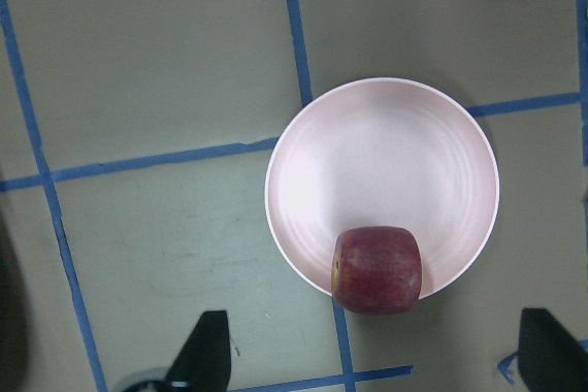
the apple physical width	7 centimetres
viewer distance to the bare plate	42 centimetres
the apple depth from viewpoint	37 centimetres
